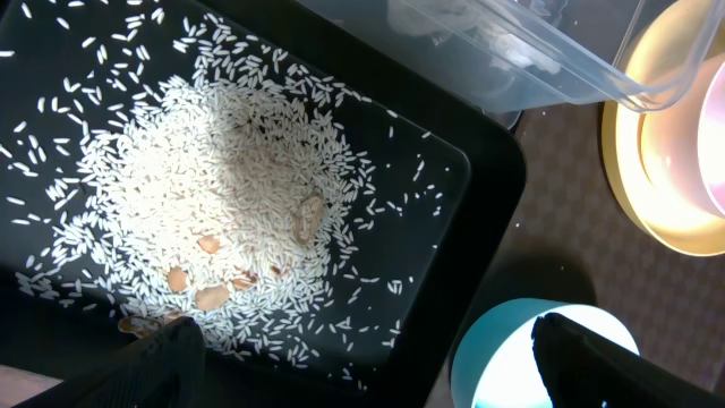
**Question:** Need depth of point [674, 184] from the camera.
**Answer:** From the lens, point [674, 184] is about 24.7 centimetres away.

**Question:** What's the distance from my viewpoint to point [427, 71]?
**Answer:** The z-distance from the camera to point [427, 71] is 21.4 centimetres.

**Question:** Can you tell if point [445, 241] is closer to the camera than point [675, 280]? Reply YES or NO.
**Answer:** YES

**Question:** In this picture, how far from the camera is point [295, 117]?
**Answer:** In camera coordinates, point [295, 117] has a depth of 20.3 centimetres.

